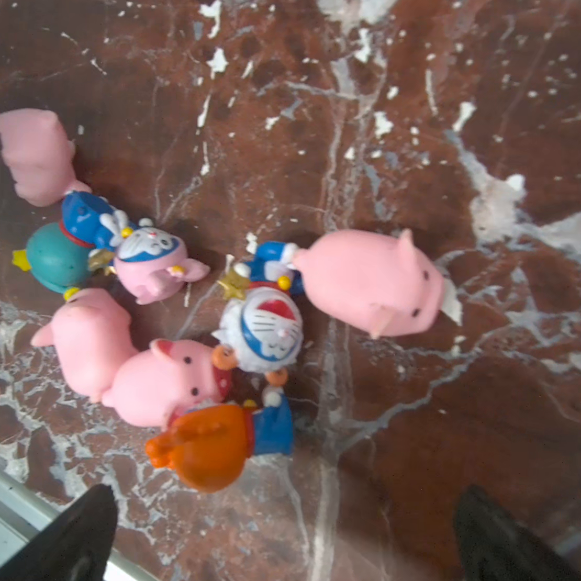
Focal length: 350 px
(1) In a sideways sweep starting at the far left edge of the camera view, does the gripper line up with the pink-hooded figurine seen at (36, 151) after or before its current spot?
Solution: before
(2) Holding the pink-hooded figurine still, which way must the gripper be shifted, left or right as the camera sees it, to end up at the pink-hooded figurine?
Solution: left
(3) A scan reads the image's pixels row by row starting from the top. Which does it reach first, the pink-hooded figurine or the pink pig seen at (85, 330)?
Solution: the pink-hooded figurine
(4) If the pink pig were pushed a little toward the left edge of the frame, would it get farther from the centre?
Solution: yes
